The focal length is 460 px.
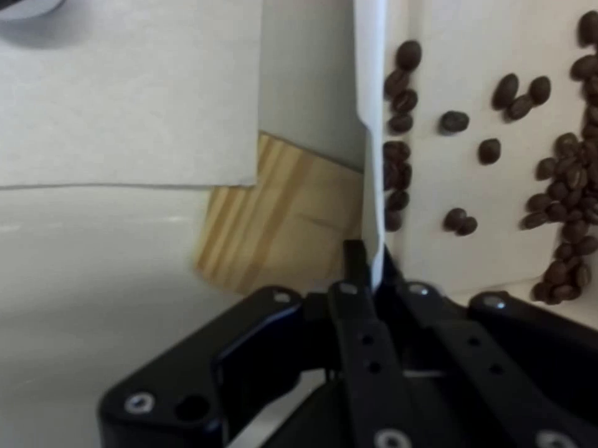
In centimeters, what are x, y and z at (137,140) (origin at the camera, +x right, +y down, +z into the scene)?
(-6.2, -3.2, 17.3)

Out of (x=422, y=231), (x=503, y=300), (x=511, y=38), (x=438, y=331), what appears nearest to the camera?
(x=438, y=331)

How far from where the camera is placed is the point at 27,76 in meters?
0.158

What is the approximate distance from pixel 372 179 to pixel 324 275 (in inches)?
2.25

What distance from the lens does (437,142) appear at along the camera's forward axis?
0.195 m

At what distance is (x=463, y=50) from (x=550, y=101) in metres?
0.049

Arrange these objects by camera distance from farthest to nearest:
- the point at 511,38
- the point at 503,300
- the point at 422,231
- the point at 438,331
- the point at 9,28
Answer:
1. the point at 422,231
2. the point at 511,38
3. the point at 9,28
4. the point at 503,300
5. the point at 438,331

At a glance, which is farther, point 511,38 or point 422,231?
point 422,231

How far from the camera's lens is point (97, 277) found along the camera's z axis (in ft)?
0.633

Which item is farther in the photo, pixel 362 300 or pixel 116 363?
pixel 116 363

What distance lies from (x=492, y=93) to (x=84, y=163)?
16.6 cm

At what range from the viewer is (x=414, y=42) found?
6.86 inches

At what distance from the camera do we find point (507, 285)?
0.755ft

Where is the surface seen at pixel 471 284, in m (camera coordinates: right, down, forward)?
(0.083, 0.029, 0.225)

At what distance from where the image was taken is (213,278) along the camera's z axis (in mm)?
195

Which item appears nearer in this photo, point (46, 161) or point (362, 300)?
point (362, 300)

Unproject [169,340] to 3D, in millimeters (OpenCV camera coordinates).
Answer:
(-60, 54, 209)

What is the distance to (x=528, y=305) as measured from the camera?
123 millimetres

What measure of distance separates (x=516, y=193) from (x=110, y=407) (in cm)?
19.3

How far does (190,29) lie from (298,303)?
0.107 meters

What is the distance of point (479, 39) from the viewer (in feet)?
0.594

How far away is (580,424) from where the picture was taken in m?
0.075

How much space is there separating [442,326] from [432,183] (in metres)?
0.109
